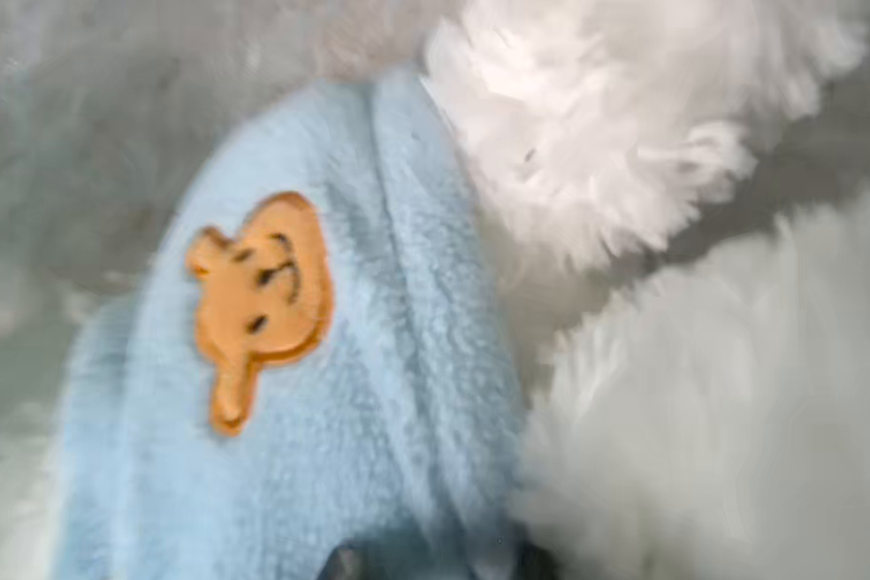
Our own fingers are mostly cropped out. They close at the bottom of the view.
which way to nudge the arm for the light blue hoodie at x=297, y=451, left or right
The light blue hoodie at x=297, y=451? left.
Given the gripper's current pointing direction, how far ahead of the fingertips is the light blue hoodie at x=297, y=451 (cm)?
Approximately 1.2 cm.
